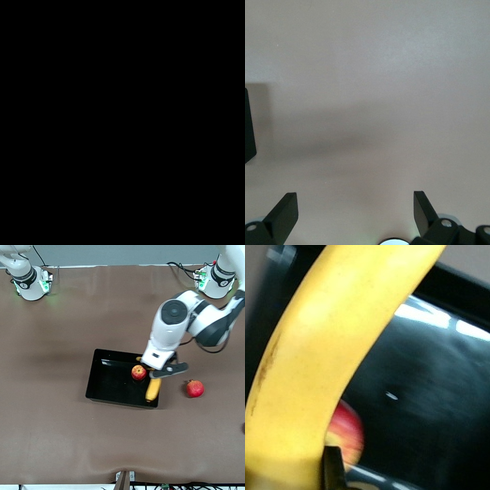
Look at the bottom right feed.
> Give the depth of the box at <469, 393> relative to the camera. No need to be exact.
Approx. 16 inches.
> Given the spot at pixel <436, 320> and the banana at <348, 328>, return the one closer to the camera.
The banana at <348, 328>.
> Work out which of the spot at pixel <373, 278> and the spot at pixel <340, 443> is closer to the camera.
The spot at pixel <373, 278>.
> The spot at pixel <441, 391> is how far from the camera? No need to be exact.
Approx. 16 inches.
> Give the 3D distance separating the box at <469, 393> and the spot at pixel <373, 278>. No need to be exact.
Approx. 12 inches.
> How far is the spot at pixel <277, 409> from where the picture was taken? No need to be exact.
Approx. 5 inches.
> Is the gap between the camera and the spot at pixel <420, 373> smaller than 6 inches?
No.
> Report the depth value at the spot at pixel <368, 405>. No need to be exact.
Approx. 15 inches.
